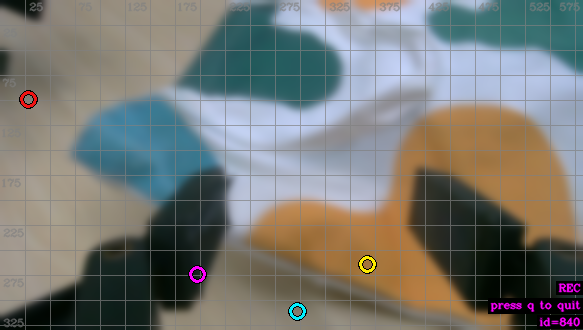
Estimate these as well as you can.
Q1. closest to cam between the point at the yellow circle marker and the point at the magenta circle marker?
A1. point at the magenta circle marker

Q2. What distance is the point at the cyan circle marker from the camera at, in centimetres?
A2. 16.4

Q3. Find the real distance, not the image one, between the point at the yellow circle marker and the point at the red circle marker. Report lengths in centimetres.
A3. 30.1

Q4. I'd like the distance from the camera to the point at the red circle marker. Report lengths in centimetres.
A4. 25.1

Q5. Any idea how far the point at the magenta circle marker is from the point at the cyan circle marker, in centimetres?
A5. 11.1

